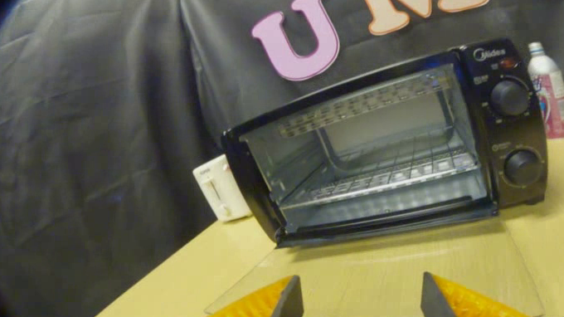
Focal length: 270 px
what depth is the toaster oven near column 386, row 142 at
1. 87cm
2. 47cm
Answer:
2.
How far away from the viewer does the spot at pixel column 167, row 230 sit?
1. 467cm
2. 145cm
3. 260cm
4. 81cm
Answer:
4.
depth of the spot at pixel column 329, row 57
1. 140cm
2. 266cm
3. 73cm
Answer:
3.
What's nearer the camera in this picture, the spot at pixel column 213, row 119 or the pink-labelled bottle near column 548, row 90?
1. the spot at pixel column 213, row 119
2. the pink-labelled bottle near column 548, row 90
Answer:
2.
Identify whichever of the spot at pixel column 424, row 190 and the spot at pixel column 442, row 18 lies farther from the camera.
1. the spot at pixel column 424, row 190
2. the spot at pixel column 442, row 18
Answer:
2.
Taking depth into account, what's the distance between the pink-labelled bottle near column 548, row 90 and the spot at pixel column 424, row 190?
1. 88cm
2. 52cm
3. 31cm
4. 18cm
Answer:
3.
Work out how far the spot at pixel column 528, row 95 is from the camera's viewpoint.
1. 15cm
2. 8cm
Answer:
1.
